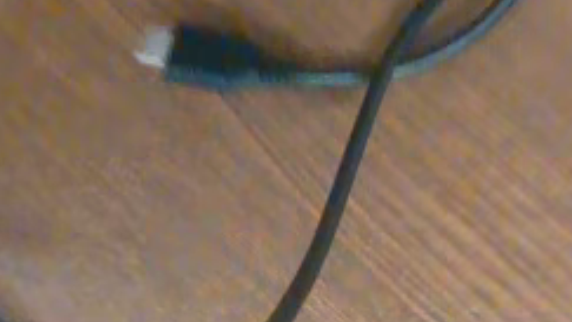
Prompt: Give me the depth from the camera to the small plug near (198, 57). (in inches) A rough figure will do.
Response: 10 inches.

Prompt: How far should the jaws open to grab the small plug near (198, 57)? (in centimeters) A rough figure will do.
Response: 2 centimeters.

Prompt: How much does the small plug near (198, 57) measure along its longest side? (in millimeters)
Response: 47 millimeters.

